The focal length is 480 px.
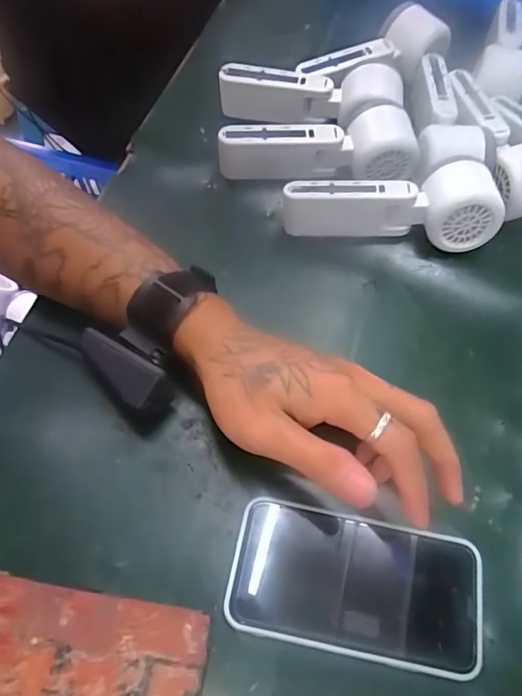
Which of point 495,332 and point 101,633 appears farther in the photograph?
point 495,332

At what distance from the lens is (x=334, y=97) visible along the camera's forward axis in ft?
1.414

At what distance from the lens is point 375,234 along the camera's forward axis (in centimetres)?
39.1

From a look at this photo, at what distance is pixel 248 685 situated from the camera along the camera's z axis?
0.262 metres

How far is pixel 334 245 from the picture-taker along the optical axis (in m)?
0.395

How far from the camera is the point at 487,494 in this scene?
1.022 feet

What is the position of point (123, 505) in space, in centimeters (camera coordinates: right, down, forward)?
(-8.7, 10.0, 30.5)

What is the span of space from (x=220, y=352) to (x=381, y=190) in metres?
0.188

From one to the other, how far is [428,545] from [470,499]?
46 millimetres

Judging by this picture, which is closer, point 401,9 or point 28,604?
point 28,604

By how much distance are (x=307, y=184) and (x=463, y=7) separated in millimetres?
351

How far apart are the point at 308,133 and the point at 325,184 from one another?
5.2 cm

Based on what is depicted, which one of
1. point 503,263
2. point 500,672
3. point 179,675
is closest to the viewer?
point 179,675

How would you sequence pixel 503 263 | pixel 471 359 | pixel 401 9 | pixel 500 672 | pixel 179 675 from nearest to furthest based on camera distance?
pixel 179 675 < pixel 500 672 < pixel 471 359 < pixel 503 263 < pixel 401 9

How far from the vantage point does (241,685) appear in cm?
26.2

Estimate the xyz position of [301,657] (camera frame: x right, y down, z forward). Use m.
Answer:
(0.023, 0.172, 0.264)

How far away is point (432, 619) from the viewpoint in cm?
26.9

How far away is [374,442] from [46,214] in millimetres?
248

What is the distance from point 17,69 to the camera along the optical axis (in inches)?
28.10

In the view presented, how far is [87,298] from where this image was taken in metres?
0.321

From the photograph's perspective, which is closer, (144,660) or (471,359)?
(144,660)

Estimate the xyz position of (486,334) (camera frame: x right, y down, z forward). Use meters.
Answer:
(0.174, -0.010, 0.367)

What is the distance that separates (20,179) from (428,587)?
359 millimetres
